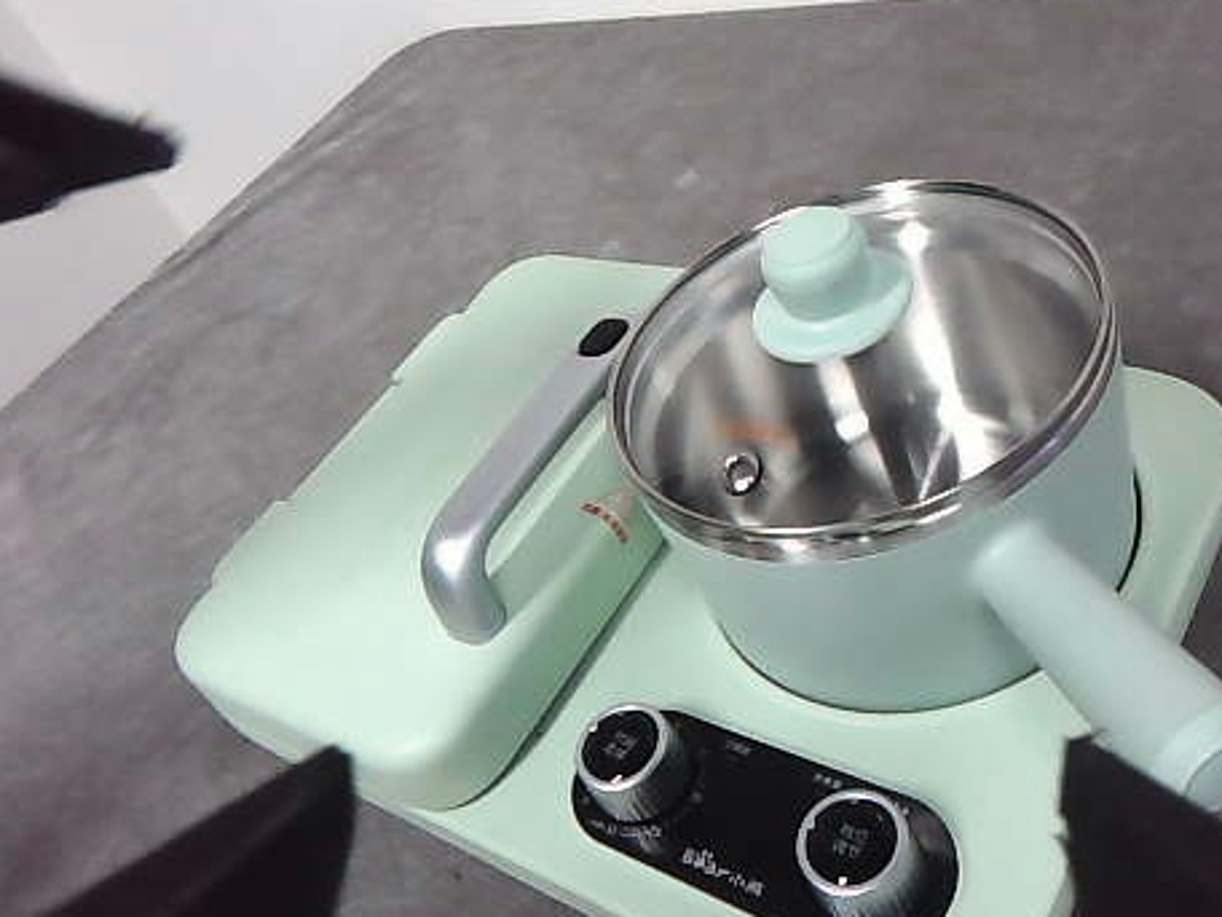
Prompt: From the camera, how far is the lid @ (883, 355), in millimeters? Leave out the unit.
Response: 349

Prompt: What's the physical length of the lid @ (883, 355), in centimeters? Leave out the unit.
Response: 15.1

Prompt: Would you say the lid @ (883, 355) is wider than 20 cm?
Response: nope

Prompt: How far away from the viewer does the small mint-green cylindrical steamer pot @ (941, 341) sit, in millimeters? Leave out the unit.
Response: 354

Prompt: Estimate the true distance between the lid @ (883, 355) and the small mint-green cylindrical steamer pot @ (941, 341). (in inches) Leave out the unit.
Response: 0.8

